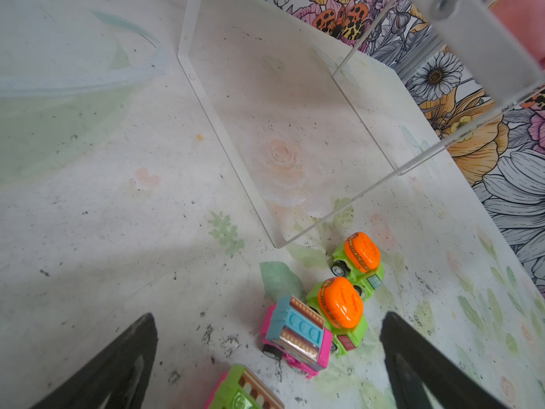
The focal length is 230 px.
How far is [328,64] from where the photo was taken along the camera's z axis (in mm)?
430

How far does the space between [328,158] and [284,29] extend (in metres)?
0.259

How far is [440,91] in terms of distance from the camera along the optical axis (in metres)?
0.661

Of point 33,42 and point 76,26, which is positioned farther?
point 76,26

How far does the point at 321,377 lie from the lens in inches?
6.57

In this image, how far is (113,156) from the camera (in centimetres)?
15.4

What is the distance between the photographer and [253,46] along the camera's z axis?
1.031 feet

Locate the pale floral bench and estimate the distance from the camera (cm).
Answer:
(93,230), 13.2 cm

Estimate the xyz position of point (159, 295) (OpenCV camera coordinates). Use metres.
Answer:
(-0.066, 0.050, 0.136)

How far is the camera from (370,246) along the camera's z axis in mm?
199

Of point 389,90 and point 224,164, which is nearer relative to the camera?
point 224,164

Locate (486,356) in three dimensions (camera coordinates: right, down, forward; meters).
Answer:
(0.260, 0.171, 0.286)

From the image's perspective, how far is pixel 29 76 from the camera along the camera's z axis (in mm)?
148

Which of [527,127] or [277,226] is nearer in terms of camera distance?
[277,226]

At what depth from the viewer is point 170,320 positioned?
133 millimetres

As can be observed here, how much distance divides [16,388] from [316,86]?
40.3 centimetres

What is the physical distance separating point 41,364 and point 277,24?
0.469m

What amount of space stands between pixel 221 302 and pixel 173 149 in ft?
0.373
